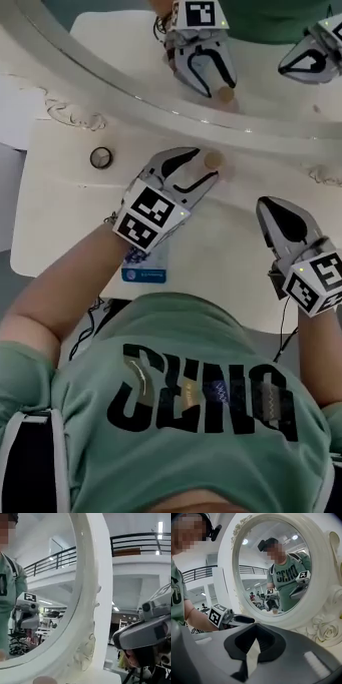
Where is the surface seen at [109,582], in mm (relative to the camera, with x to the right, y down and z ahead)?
(194, -128, 924)

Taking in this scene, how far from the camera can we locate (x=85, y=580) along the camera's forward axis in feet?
1.18

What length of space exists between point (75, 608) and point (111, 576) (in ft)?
2.55

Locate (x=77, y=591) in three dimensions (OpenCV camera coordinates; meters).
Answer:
(-0.024, -0.023, 0.343)

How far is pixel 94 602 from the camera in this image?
0.37 m

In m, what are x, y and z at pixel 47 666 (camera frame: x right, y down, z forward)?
(-0.061, 0.120, 0.148)

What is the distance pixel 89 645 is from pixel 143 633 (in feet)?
0.72

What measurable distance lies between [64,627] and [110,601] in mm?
734

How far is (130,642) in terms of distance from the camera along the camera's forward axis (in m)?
0.15

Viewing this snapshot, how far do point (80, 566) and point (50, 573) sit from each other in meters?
3.70

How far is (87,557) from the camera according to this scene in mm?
374

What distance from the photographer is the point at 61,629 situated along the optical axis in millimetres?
251

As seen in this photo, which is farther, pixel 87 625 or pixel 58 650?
pixel 87 625

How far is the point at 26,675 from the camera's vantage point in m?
0.11

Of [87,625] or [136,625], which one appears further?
[87,625]

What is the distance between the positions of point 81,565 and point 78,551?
0.06 meters

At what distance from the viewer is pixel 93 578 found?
36.8 cm

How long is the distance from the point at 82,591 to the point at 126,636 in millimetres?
216

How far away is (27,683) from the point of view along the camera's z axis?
9.7 cm

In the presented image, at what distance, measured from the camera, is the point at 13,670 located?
9.9 cm
